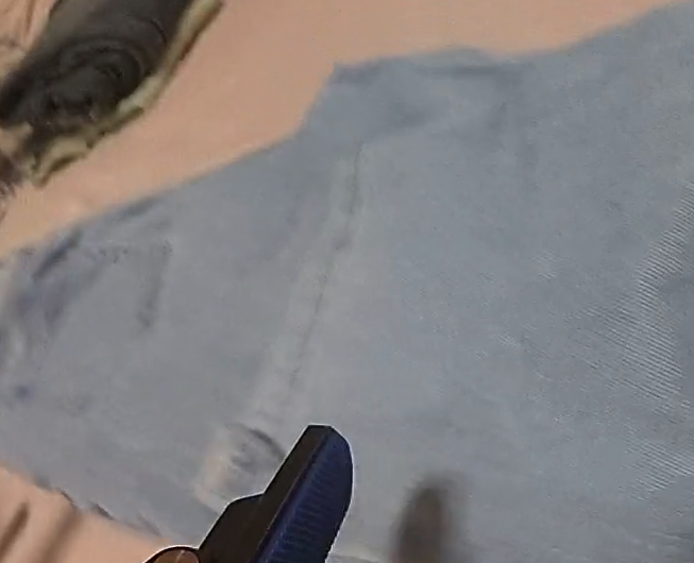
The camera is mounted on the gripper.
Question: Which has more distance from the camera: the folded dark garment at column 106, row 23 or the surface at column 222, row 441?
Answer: The folded dark garment at column 106, row 23

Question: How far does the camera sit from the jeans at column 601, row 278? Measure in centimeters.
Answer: 15.5 centimetres

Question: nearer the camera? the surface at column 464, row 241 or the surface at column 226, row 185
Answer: The surface at column 464, row 241

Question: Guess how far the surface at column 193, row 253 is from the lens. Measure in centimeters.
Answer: 29.6 centimetres

